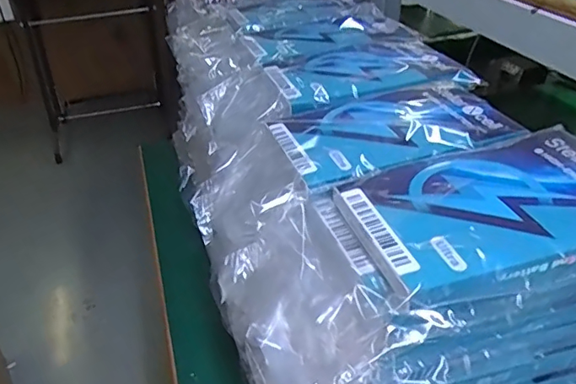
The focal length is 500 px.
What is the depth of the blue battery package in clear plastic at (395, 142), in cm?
30.3
